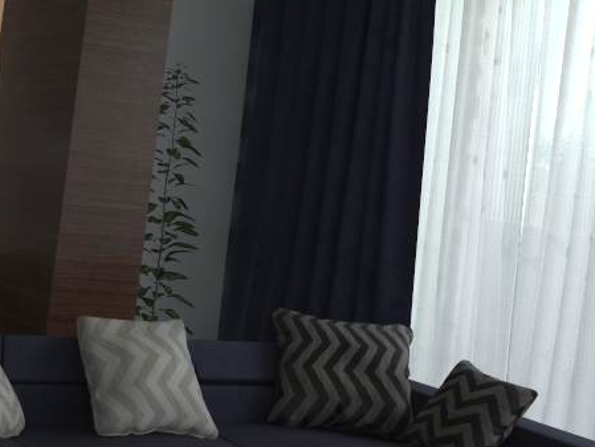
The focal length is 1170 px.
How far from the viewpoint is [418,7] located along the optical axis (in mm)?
5974

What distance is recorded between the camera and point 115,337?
171 inches

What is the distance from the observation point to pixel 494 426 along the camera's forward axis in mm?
4448

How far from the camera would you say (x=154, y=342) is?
4387mm

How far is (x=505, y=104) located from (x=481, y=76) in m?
0.24

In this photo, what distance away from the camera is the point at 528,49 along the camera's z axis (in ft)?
17.8

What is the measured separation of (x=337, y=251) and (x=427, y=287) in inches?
22.8

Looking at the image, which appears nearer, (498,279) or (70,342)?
(70,342)

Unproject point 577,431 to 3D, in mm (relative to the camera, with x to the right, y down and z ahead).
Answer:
(1130, 836, 5123)

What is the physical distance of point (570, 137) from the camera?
17.1ft

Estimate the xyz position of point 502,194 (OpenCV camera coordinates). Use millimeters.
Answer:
(933, -142, 5549)

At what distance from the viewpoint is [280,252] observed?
6677mm

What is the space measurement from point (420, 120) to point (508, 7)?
0.71m

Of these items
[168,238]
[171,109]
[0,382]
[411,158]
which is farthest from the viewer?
[171,109]

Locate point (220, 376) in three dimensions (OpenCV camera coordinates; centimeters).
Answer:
(-31, 60, 476)

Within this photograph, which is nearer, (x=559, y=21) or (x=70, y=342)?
(x=70, y=342)

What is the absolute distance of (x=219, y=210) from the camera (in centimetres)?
708

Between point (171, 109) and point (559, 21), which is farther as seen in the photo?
point (171, 109)

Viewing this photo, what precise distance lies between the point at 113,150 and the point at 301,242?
4.71 feet

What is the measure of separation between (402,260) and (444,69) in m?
0.96

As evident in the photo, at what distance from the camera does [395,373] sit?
4.87 meters

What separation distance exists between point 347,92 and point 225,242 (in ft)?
4.50

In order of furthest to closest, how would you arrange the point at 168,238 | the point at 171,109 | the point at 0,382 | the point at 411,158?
the point at 171,109 → the point at 168,238 → the point at 411,158 → the point at 0,382
